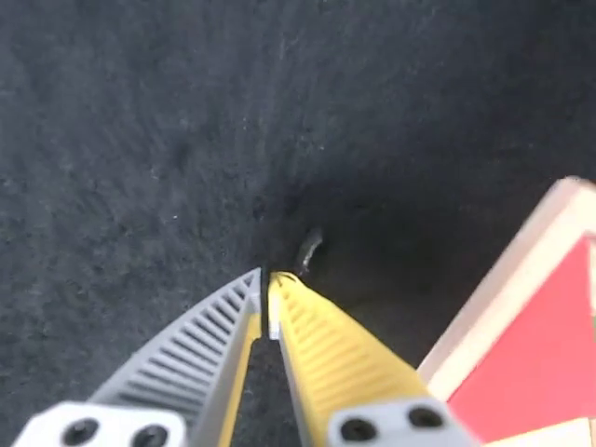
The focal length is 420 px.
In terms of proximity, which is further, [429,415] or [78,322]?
[78,322]

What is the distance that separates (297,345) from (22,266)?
0.082 metres

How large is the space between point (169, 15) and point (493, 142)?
87 millimetres

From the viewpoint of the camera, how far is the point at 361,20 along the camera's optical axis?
0.100m

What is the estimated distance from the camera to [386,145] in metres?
0.112

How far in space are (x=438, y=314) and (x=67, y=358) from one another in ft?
0.381

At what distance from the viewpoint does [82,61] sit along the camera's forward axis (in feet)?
0.336

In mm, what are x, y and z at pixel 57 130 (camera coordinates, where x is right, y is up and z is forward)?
(-59, 22, 108)

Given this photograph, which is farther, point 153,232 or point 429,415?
point 153,232

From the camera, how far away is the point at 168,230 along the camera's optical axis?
4.64 inches

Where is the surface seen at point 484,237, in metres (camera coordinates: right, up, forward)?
(0.056, -0.005, 0.122)

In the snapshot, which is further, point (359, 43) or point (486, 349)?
point (486, 349)

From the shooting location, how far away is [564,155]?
114mm

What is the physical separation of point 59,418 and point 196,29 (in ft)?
0.279

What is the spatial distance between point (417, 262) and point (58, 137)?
103mm

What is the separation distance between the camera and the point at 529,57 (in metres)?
0.104

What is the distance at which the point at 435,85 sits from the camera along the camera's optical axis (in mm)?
106

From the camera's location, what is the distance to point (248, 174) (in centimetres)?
11.3

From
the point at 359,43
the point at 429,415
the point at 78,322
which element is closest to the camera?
the point at 429,415

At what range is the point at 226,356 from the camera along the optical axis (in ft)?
0.303

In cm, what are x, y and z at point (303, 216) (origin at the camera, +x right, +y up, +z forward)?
(0.4, 0.1, 11.8)

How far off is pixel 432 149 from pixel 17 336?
133mm

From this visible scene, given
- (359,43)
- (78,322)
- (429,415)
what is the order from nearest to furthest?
1. (429,415)
2. (359,43)
3. (78,322)
